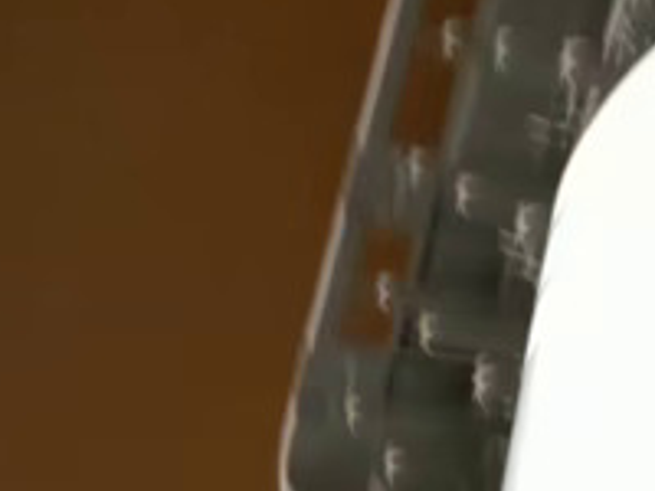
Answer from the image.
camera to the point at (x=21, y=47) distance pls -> 580 millimeters
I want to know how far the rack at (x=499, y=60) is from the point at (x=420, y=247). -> 92 millimeters
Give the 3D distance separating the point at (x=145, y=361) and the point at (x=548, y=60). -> 304 millimeters
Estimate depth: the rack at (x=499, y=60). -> 464 millimeters
